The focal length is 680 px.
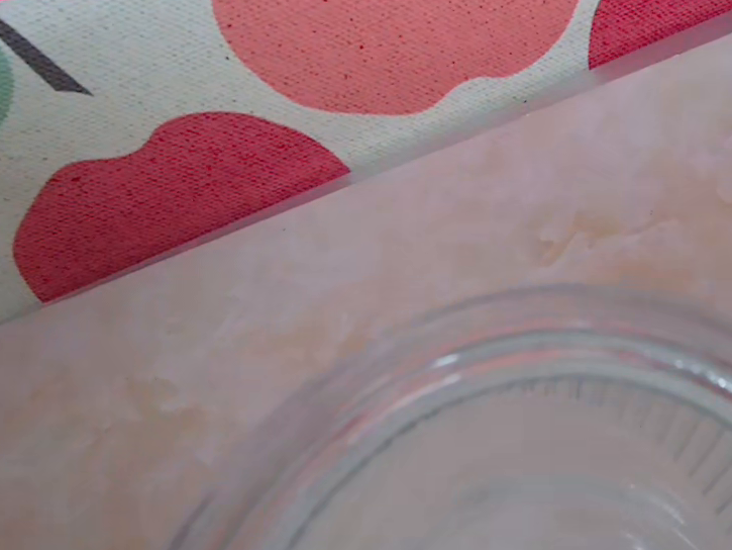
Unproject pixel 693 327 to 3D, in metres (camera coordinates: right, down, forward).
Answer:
(0.125, 0.020, 0.243)

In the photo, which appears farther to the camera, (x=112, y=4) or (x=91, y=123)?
(x=91, y=123)

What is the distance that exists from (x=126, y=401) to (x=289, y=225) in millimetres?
102

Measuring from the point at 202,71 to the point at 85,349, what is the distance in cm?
13.9

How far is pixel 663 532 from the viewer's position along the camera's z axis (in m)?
0.218

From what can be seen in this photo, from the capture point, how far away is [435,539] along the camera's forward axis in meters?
0.256

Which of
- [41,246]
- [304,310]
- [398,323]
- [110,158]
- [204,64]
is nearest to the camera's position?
[398,323]

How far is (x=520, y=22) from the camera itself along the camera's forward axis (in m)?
0.355

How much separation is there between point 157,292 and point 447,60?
18.7 centimetres

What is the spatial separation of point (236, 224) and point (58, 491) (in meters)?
0.145

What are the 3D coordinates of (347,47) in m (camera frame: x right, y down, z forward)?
(-0.008, -0.113, 0.362)

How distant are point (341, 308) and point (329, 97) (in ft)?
0.382

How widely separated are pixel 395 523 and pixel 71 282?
0.273m

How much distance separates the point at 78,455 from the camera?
353 millimetres

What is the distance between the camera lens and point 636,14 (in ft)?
1.162

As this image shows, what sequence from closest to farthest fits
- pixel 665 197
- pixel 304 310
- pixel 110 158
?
pixel 665 197, pixel 304 310, pixel 110 158

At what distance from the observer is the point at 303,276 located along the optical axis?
353 mm

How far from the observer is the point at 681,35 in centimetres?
35.0

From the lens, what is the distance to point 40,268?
1.478 ft

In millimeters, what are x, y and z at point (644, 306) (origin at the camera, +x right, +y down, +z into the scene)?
(111, 13, 257)

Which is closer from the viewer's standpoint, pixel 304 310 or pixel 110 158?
pixel 304 310

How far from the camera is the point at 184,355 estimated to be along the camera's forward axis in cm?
35.8

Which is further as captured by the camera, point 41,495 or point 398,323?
point 41,495
